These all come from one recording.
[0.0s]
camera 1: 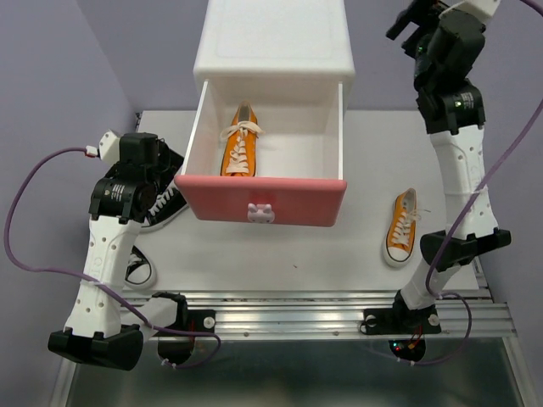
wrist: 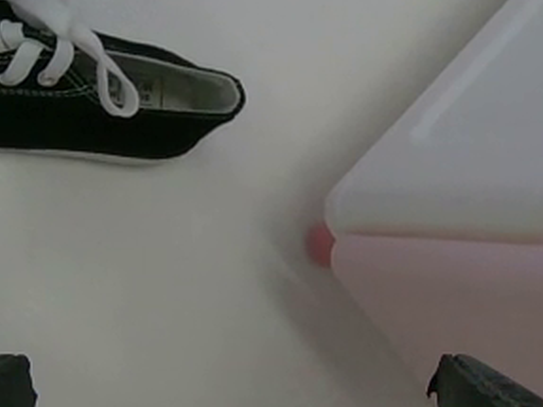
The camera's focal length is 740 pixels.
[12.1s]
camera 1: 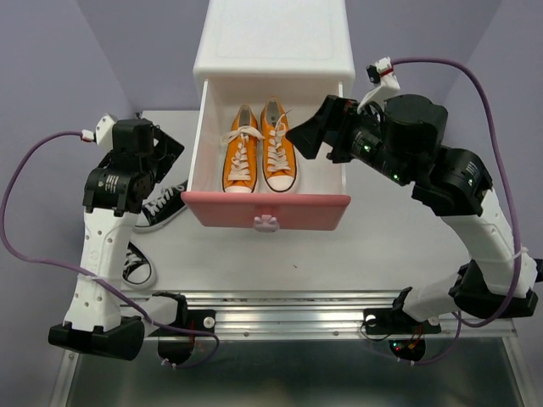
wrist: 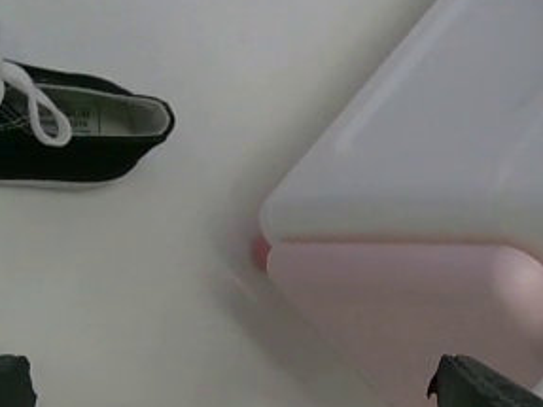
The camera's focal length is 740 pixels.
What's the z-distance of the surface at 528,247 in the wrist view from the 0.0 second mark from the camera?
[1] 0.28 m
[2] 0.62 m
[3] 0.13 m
1
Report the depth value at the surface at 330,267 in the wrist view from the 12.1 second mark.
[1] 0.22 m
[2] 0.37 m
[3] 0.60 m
2
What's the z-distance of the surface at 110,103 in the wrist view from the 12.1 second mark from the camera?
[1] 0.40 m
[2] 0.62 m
1
